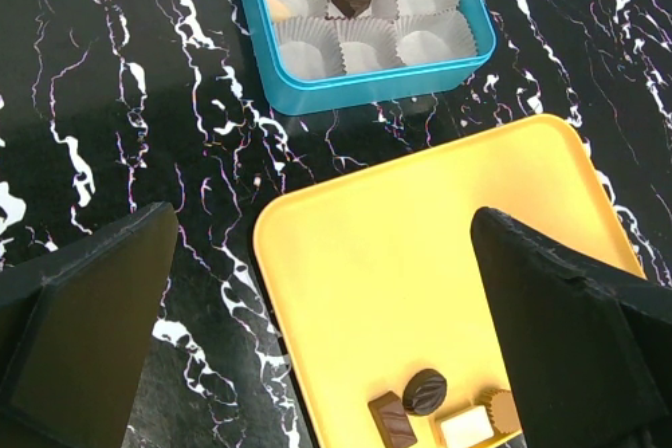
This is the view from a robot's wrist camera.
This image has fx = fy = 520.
Operator: Find the left/right offset of the orange tray near <369, 266> relative to the tips of the gripper. Reply in plain English.
Robot: Something like 3.1 centimeters right.
Operator: How far ahead of the fingertips is the chocolate near <425, 390>, measured along the gripper's pointing direction? Reply in plain English.
Robot: The chocolate near <425, 390>: 2.9 centimeters.
Operator: Please report the left/right offset of the chocolate near <425, 390> from the gripper. Reply in plain English.
Robot: 6.9 centimeters right, roughly.
Operator: Give the along-axis distance from the fingertip plane to the orange tray near <369, 266>. Reply in plain English.
Robot: 11.1 centimeters ahead.
